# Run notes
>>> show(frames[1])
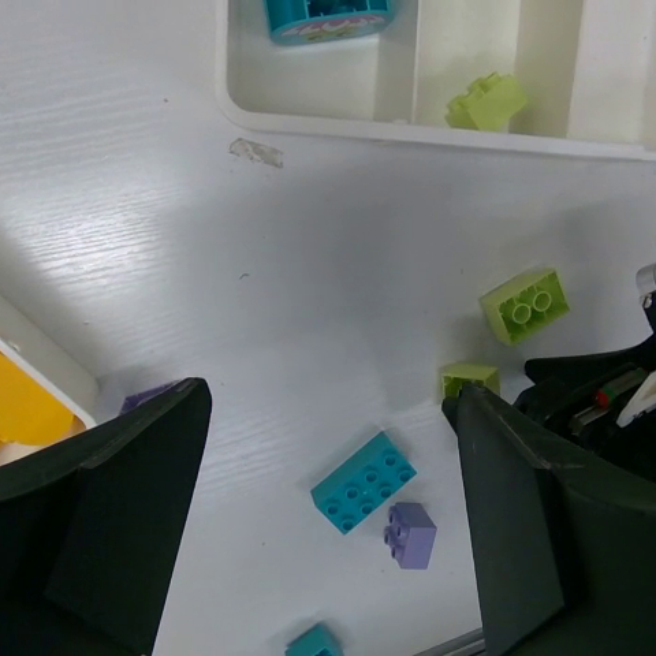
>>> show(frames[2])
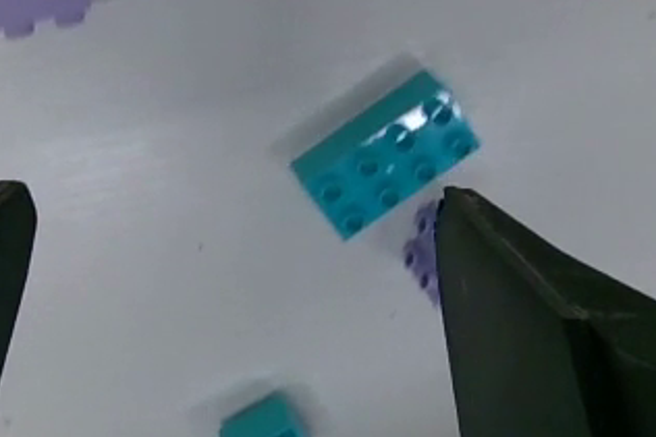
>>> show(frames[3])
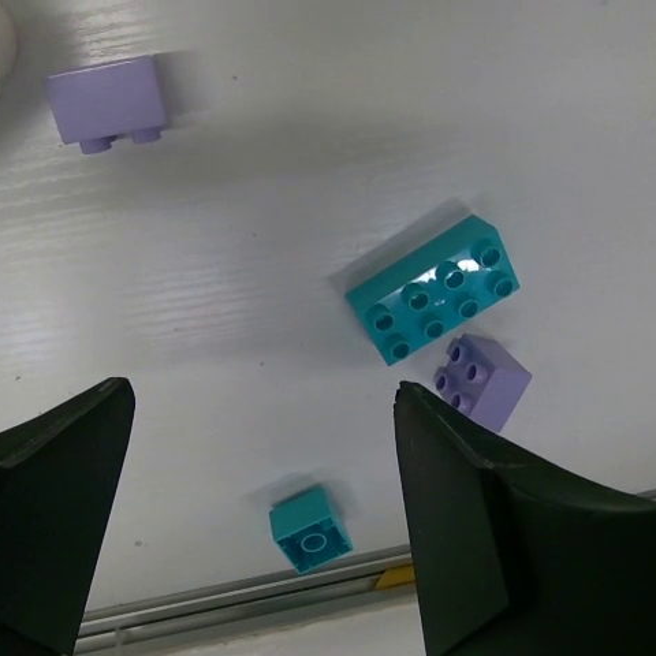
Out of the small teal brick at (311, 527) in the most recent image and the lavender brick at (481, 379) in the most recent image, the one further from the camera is the small teal brick.
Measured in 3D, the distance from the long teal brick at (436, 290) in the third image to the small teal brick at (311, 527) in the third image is 5 in.
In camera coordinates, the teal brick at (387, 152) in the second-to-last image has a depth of 12 in.
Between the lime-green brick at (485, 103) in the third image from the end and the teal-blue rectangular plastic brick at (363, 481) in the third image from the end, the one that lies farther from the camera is the teal-blue rectangular plastic brick.
